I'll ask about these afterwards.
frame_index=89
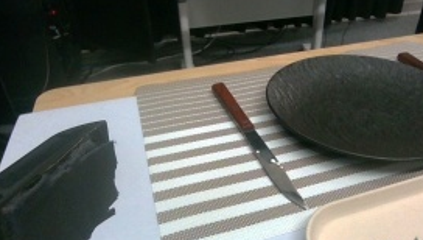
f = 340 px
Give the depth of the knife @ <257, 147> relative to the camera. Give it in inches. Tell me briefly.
12.4 inches, roughly.
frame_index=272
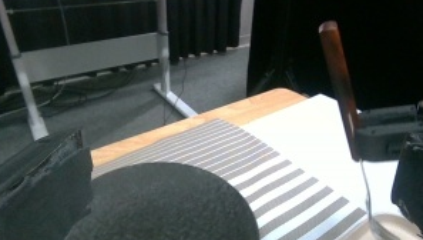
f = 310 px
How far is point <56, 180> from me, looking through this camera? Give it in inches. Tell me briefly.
2.9 inches from the camera.
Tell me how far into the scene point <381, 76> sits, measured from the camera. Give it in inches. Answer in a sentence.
The depth is 41.4 inches.
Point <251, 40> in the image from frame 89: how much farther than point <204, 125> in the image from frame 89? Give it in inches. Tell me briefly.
Around 72.6 inches deeper.
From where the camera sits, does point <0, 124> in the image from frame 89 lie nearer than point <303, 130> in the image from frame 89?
No.
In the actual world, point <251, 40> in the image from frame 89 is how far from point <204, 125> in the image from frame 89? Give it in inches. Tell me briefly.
Straight line: 76.3 inches.
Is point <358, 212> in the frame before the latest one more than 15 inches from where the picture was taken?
No.
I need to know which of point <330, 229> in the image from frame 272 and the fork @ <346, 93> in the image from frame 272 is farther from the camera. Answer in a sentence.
The farther one is point <330, 229> in the image from frame 272.
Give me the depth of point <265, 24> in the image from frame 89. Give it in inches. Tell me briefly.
89.9 inches, roughly.
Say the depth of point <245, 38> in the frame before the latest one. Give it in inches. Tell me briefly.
88.1 inches, roughly.
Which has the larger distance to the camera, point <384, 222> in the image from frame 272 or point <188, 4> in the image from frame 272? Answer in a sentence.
Point <188, 4> in the image from frame 272 is the more distant one.
